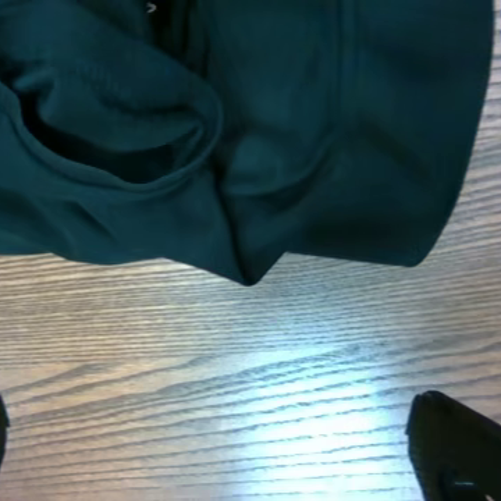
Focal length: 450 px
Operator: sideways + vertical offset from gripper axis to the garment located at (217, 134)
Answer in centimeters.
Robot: right 0.5 / up 3.0
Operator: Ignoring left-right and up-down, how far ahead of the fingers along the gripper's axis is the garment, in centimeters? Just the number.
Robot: 15.2
